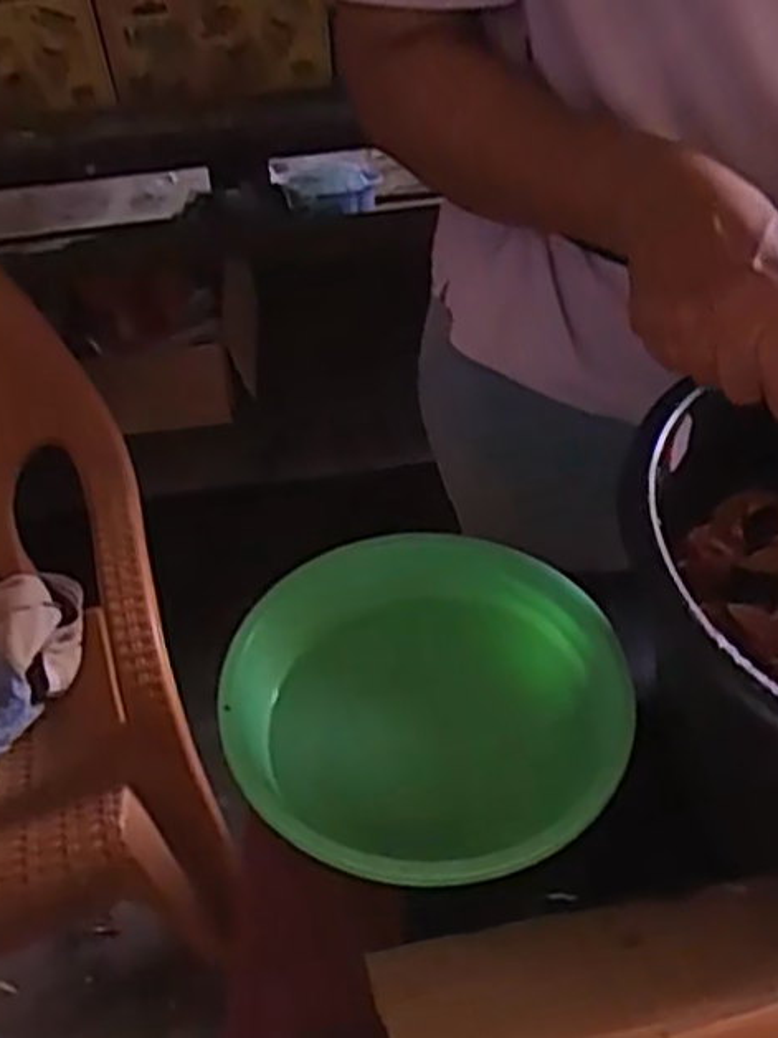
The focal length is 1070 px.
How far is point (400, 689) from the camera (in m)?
0.579
